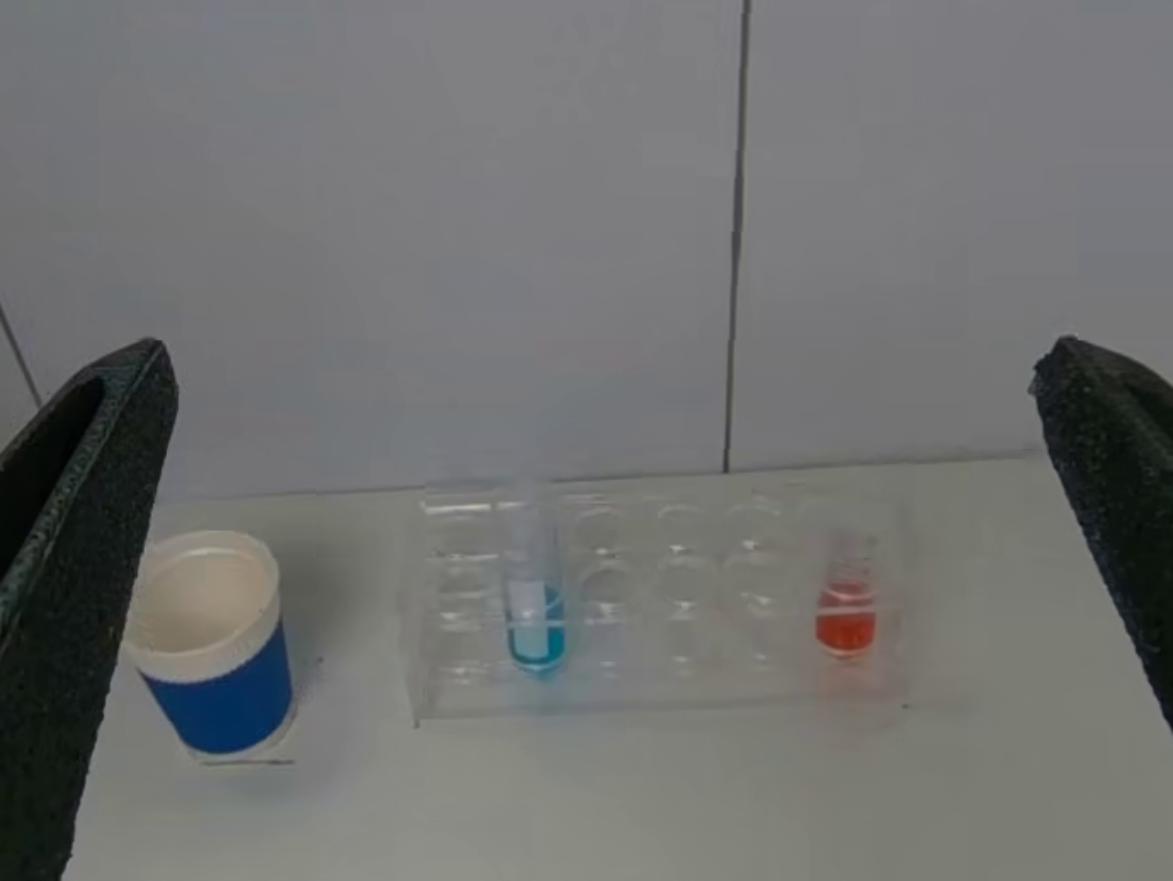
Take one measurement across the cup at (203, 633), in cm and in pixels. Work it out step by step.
Actual span ≈ 10.7 cm
Edges: (192, 532), (217, 757)
Apparent span = √((217 - 192)² + (757 - 532)²) = 226 px
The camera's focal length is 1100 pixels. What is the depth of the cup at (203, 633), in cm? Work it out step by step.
Depth = focal length × actual span / apparent span = 1100 × 10.7 / 226 = 52.1 cm
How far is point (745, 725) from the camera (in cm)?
52.6
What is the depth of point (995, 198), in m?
0.551
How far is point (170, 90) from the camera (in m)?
0.527
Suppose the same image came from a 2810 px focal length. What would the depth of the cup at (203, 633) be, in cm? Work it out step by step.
Depth = focal length × actual span / apparent span = 2810 × 10.7 / 226 = 133.0 cm
